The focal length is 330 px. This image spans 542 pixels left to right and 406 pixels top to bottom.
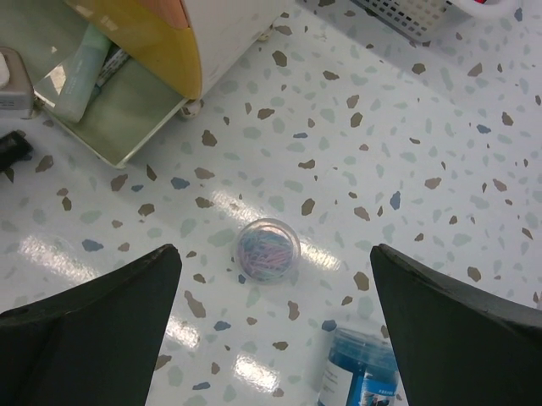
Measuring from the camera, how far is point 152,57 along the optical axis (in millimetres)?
232

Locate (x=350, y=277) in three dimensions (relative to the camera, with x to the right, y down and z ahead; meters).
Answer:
(0.077, 0.074, 0.354)

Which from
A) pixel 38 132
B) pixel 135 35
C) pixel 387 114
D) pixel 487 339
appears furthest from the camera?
pixel 387 114

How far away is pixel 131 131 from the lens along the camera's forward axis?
0.32 meters

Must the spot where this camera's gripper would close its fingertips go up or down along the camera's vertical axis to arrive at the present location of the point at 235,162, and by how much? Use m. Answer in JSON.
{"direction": "up", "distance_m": 0.066}

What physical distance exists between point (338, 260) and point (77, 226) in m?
0.26

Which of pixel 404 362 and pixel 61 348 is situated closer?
pixel 61 348

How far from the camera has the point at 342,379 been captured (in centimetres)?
28.5

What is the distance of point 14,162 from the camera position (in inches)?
12.59

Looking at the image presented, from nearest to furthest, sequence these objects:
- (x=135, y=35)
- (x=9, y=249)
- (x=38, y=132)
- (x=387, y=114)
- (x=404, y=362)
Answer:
(x=404, y=362)
(x=135, y=35)
(x=9, y=249)
(x=38, y=132)
(x=387, y=114)

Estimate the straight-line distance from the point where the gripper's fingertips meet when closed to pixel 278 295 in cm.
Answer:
20.3

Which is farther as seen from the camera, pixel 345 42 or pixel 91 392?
pixel 345 42

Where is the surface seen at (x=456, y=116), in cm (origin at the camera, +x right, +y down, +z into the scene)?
(21.9, -11.3, 40.6)

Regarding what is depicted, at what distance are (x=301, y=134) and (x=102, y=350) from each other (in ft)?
1.05

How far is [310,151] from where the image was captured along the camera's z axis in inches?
14.56

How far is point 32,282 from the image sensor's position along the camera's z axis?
0.31m

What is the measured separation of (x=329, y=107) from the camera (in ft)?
1.25

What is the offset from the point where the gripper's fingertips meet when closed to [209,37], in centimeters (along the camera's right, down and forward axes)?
(-4.0, -12.3, 5.3)

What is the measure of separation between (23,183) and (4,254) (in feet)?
0.22

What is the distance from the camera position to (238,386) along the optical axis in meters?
0.32

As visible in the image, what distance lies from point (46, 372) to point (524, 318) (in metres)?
0.09

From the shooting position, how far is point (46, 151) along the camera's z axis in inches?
12.85

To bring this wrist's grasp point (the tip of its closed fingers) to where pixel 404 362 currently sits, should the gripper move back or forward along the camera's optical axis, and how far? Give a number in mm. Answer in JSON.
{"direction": "back", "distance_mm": 37}

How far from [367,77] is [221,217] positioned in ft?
0.79

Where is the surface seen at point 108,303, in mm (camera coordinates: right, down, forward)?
(-44, 25, 87)

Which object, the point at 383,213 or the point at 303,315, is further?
the point at 383,213

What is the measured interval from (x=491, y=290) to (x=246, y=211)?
0.29 metres
